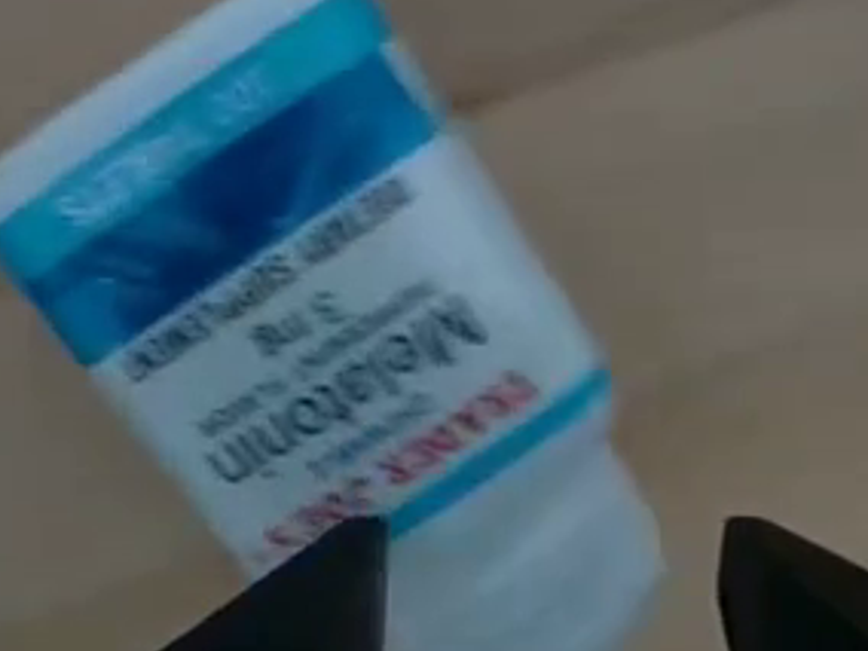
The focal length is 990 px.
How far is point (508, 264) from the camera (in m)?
0.113
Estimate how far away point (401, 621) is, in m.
0.120
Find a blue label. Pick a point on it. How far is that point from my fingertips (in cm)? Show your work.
Where the fingertips would meet: pixel (563, 570), depth ~ 11.0 cm
Blue label: pixel (307, 331), depth ~ 10.9 cm
Ahead = object depth - fingertip depth = 10.9 - 11.0 = -0.1 cm
Right of the fingertips ~ -2.8 cm
Down from the fingertips ~ -2.6 cm
Straight-line distance = sqrt(ahead**2 + right**2 + down**2) = sqrt((-0.1)**2 + (-2.8)**2 + (-2.6)**2) = 3.8 cm
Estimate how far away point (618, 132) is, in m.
0.144
